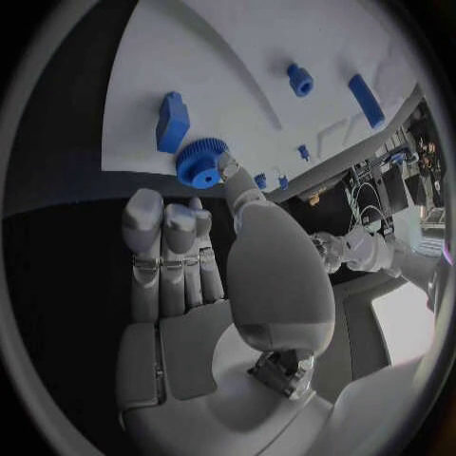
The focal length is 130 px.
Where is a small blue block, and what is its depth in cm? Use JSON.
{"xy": [173, 123], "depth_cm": 5.6}
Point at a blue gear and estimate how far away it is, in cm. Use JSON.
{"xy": [197, 165], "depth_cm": 11.7}
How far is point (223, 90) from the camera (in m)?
0.07
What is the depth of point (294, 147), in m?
0.17
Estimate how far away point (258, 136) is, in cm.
12.7
